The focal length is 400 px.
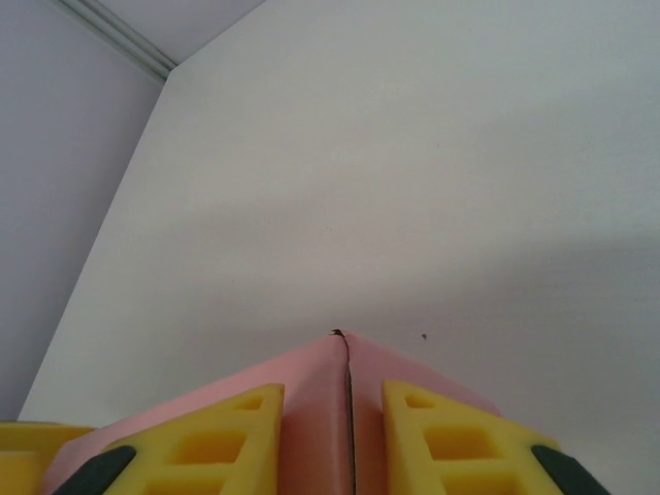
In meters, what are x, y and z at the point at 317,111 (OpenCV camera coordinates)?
(-0.012, -0.113, 0.335)

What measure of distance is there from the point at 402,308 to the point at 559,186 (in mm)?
92

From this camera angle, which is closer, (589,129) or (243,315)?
(589,129)

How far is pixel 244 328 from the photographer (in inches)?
11.04

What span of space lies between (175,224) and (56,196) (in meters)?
0.317

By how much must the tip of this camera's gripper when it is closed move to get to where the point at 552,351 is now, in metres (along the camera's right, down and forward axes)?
(0.084, 0.004, 0.060)

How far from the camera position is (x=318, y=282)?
0.828 feet

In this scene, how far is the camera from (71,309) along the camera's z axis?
53.6 cm

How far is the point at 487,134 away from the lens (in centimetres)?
21.5

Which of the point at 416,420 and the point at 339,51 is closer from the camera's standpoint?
the point at 416,420

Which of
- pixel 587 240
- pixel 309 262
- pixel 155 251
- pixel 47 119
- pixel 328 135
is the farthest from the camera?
pixel 47 119

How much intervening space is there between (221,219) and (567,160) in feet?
0.918

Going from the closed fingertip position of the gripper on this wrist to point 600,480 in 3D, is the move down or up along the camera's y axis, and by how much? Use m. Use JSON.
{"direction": "down", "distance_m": 0.040}

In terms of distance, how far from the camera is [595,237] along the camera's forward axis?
160 millimetres

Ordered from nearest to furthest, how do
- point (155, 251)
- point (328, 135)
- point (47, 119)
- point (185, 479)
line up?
point (185, 479), point (328, 135), point (155, 251), point (47, 119)

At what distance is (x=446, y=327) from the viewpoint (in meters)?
0.186

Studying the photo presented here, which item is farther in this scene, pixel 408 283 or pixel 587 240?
pixel 408 283

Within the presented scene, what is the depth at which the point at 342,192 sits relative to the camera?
0.893 feet

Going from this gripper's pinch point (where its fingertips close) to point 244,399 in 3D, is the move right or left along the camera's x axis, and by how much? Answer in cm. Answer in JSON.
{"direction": "left", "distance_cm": 1.9}

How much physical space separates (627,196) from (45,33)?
0.777 meters

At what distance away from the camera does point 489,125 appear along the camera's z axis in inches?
8.52

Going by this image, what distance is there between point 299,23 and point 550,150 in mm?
340

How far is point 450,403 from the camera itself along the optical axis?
7.9cm

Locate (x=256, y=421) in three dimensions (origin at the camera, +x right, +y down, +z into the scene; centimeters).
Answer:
(-1.4, 3.1, 7.2)

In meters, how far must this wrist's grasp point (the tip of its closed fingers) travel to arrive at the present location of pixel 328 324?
0.139

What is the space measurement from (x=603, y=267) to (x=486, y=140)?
0.091 metres

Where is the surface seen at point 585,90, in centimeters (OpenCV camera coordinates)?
(12.0, -7.4, 18.8)
